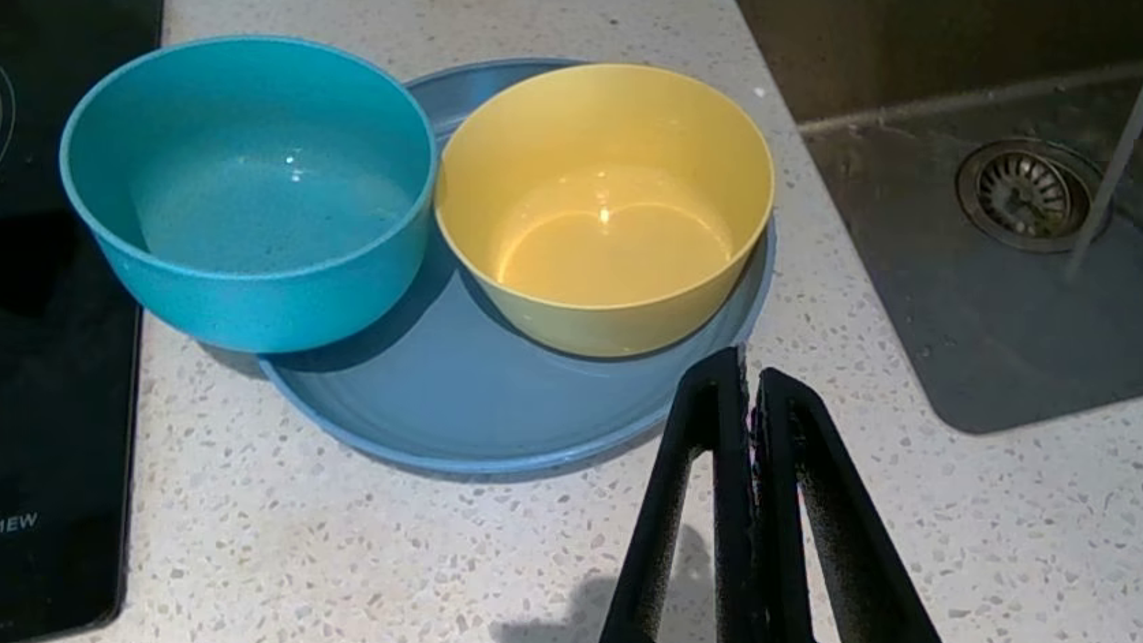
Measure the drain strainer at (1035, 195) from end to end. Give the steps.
Actual span ~ 9.5 cm
Opposite edges: (959, 174), (1088, 211)
Span in the image = sqrt((1088 - 959)**2 + (211 - 174)**2) = 134 px
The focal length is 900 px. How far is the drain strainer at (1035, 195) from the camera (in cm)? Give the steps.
Depth = focal length * actual span / span in the image = 900 * 9.5 / 134 = 63.8 cm
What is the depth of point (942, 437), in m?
0.318
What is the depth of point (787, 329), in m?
0.342
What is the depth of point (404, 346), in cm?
33.1
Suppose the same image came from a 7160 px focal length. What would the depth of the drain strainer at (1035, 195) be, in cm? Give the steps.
Depth = focal length * actual span / span in the image = 7160 * 9.5 / 134 = 507.6 cm
